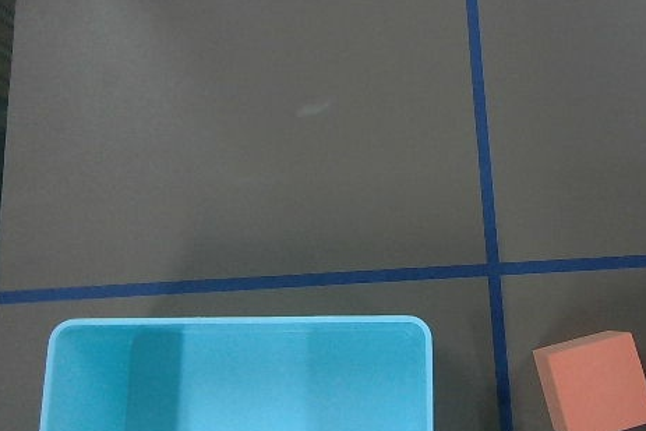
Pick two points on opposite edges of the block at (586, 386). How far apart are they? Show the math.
Real span ≈ 7.0 cm
Edge pixels: (546, 398), (641, 372)
Span in the image = sqrt((641 - 546)^2 + (398 - 372)^2) = 98 px
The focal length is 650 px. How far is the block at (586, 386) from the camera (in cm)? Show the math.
Distance from the camera = focal length * real span / span in the image = 650 * 7.0 / 98 = 46.4 cm
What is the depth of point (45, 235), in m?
0.53
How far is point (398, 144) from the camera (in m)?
0.55
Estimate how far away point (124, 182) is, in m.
0.54
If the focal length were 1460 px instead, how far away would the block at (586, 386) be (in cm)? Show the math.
Distance from the camera = focal length * real span / span in the image = 1460 * 7.0 / 98 = 104.3 cm
